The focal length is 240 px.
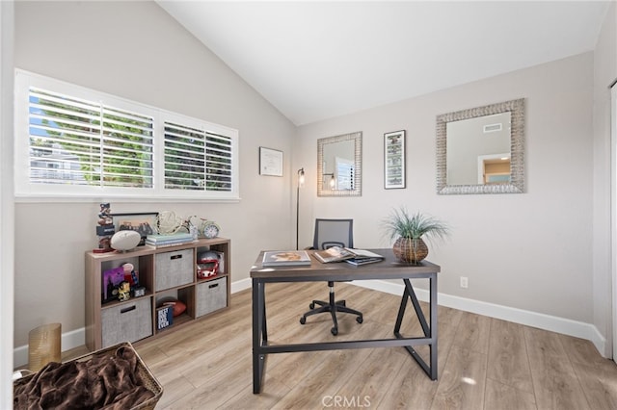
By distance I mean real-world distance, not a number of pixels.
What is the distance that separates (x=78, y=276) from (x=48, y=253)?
0.89ft

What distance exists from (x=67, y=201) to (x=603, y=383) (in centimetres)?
397

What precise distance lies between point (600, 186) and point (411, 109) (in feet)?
5.92

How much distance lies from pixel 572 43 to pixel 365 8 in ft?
5.76

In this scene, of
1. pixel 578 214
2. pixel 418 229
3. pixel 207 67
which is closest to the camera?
pixel 418 229

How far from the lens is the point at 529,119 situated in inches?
90.0

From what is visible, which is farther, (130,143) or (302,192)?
(302,192)

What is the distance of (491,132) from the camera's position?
8.07ft

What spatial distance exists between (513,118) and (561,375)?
6.98 ft

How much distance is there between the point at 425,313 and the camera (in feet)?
8.41

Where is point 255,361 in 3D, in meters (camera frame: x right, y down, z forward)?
(-0.33, 0.98, 1.51)

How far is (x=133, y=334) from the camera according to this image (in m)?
1.96

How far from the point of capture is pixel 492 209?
97.2 inches

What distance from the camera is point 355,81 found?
292 centimetres

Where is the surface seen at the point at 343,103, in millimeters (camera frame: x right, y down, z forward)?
(485, -1402, 3338)

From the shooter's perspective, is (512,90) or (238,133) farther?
(238,133)

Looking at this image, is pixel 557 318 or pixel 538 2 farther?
pixel 557 318

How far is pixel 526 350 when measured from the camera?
1894 mm

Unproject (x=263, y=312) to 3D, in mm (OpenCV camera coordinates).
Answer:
(-343, 823, 1854)

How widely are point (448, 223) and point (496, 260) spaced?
0.55 meters

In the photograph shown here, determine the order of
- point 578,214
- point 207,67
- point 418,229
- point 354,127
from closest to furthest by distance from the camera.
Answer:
point 418,229 → point 578,214 → point 207,67 → point 354,127

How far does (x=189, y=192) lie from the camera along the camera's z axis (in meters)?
2.70

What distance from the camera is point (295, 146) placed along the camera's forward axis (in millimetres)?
4055
